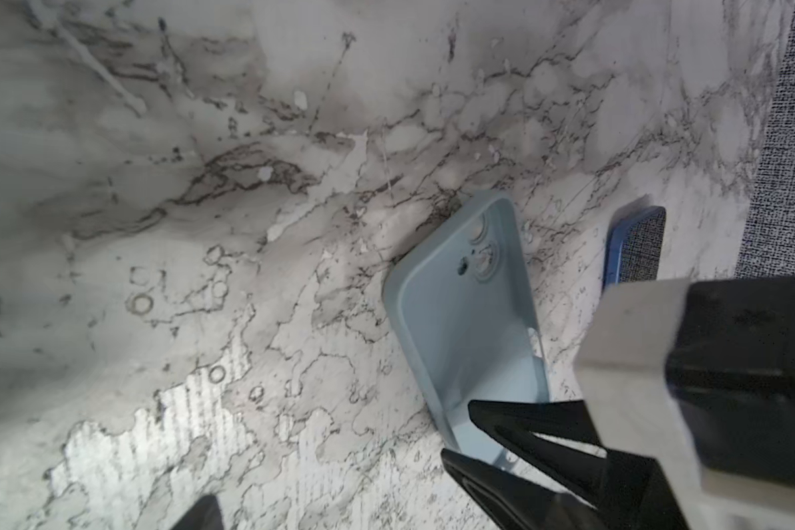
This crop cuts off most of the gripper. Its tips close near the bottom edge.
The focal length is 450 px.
Q: Quick one: lateral offset from the jaws to the case at <469, 328>?
(A) 4.5 centimeters left
(B) 4.5 centimeters right
A: B
Q: tcp to the case at <469, 328> along the approach axis, how far
(A) 37.5 centimeters
(B) 11.6 centimeters
(C) 20.9 centimeters
(D) 6.5 centimeters
A: B
